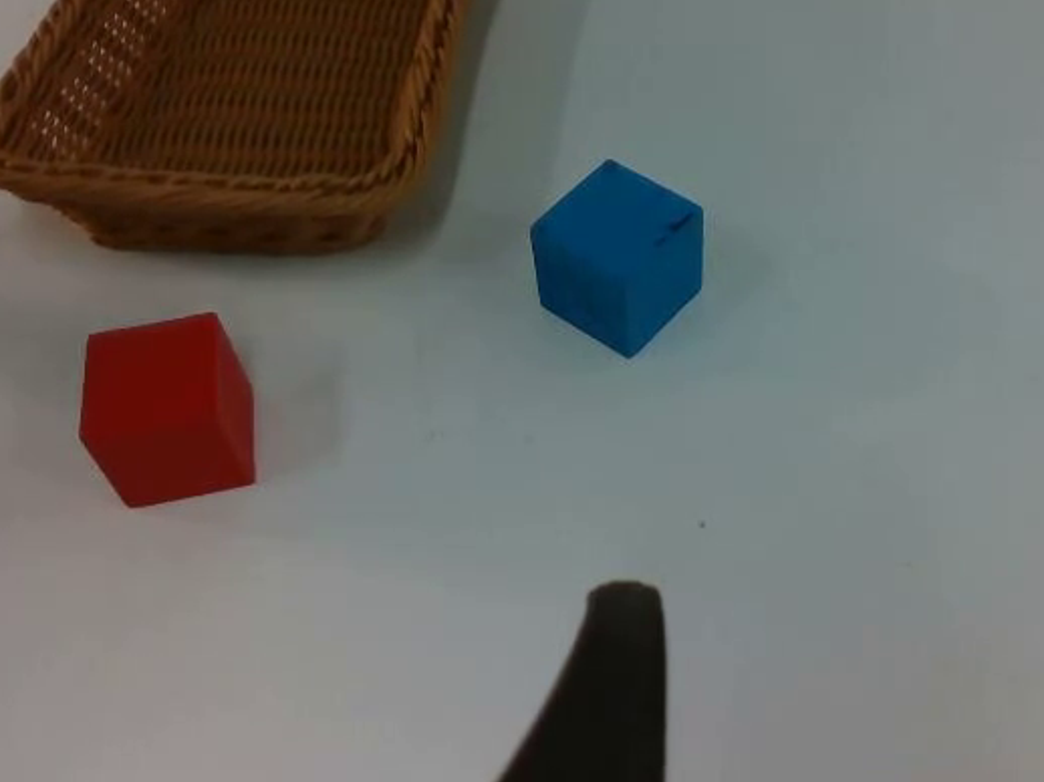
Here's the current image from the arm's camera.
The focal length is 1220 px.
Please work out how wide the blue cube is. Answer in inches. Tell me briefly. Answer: roughly 2.8 inches
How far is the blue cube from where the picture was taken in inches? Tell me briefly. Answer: 18.4 inches.
